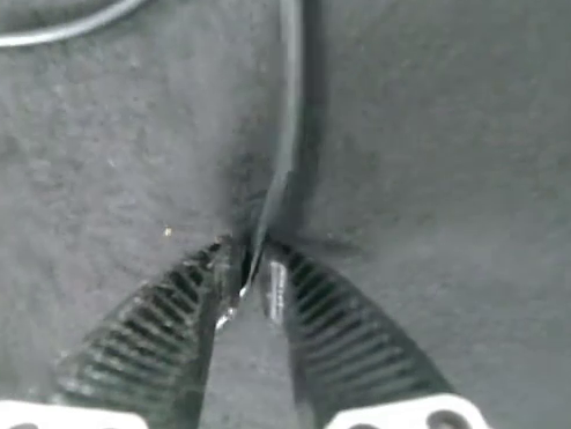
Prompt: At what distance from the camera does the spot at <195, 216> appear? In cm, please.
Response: 12.2 centimetres

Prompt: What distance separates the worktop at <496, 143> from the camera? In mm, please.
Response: 108 millimetres

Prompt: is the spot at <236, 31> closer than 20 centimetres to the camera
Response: Yep

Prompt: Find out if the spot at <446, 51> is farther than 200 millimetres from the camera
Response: Nope

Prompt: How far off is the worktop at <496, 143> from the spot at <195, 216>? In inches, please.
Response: 2.6 inches

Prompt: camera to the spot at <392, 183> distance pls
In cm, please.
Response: 11.4 centimetres

